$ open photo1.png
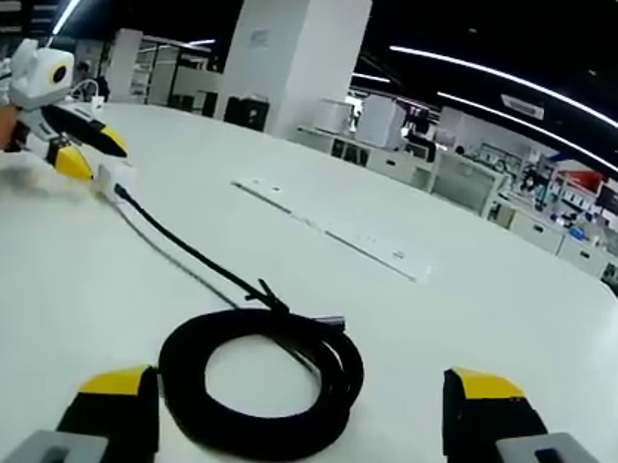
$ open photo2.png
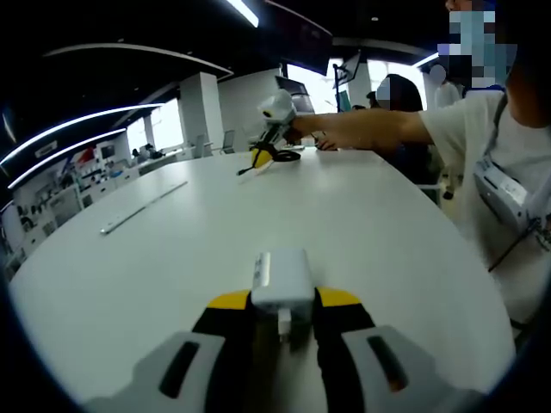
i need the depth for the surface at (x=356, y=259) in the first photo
31.2 centimeters
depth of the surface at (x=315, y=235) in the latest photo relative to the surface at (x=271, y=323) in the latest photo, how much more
8.7 centimeters
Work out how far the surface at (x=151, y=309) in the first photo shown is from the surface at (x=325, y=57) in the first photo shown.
339.2 centimeters
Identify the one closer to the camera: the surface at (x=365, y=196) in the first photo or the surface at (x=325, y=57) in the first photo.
The surface at (x=365, y=196) in the first photo
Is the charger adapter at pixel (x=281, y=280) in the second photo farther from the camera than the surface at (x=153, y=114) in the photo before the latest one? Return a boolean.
False
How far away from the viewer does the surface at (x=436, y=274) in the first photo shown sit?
32.7 centimeters
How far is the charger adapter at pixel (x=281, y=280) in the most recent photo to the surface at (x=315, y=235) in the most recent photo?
10.4 centimeters
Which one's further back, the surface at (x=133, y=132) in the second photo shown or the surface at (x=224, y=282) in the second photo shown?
The surface at (x=133, y=132) in the second photo shown
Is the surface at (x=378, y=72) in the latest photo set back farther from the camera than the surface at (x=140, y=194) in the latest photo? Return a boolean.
True
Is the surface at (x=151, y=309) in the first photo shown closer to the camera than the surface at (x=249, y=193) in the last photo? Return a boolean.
True
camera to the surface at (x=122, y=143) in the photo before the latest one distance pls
32.6 centimeters
